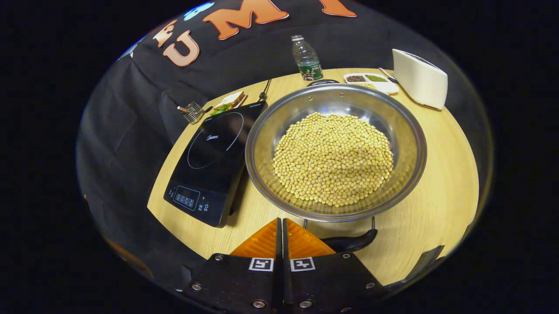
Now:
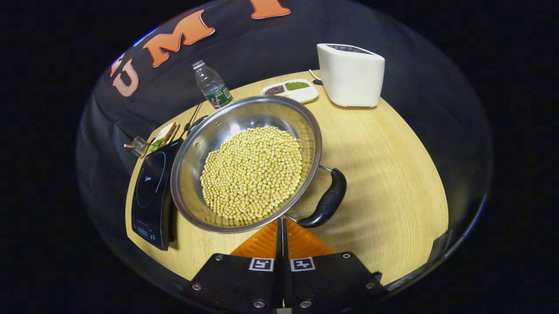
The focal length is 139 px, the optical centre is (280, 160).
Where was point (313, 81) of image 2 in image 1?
[388, 78]
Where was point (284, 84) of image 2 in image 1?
[364, 75]
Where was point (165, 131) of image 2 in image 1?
[232, 98]
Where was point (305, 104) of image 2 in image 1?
[390, 96]
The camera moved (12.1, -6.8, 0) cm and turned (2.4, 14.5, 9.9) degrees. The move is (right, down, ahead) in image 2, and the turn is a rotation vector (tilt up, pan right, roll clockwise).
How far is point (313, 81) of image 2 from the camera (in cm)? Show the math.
Same point in image 1: (388, 78)
Lens distortion: too large to triangulate
Estimated depth ≈ 38.1 cm
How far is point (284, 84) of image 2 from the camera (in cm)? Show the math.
Same point in image 1: (364, 75)
Lens distortion: too large to triangulate
Estimated depth ≈ 37.6 cm
